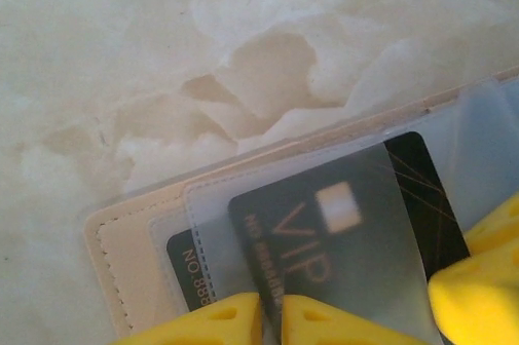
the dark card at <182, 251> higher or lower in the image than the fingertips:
Higher.
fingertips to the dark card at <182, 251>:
2.6 centimetres.
